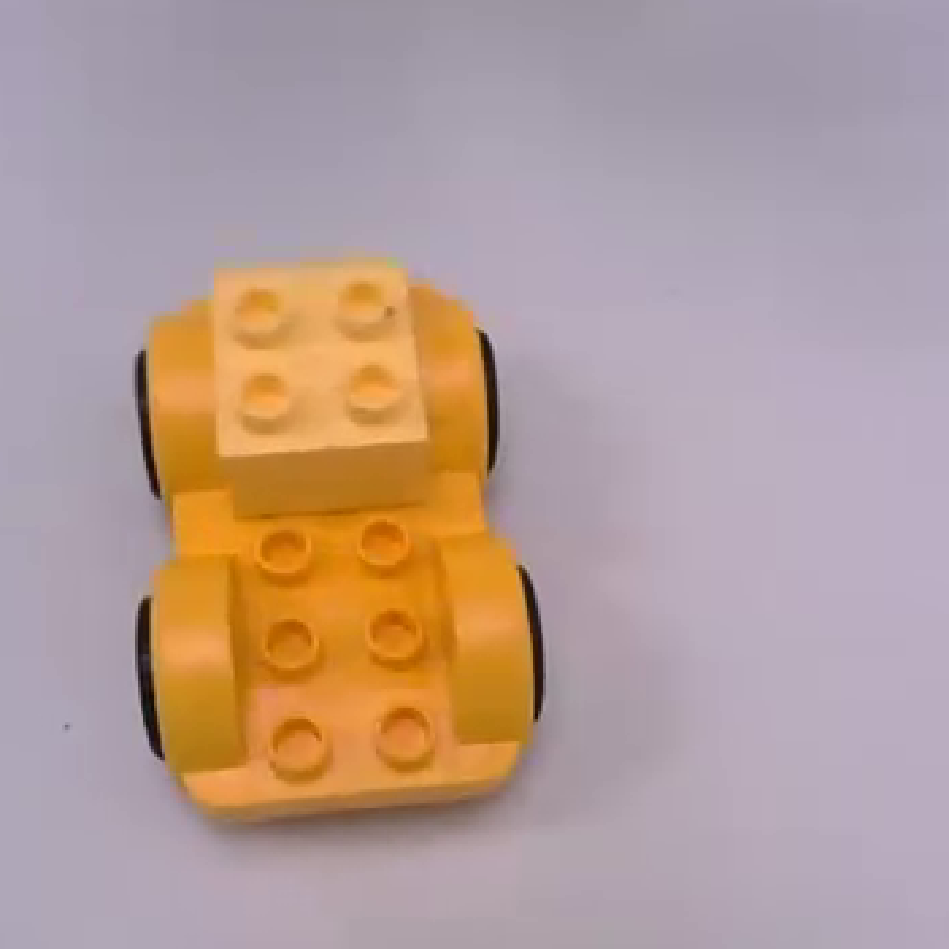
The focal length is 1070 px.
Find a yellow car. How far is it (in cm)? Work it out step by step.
Position in the image: (344, 582)
Edges: (307, 262), (353, 809)
Apparent span = √((353 − 307)² + (809 − 262)²) = 549 px
Physical span ≈ 8.7 cm
Depth = focal length × physical span ÷ apparent span = 1070 × 8.7 ÷ 549 = 17.0 cm
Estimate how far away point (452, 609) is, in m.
0.158
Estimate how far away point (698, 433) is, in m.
0.211
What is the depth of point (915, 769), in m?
0.185
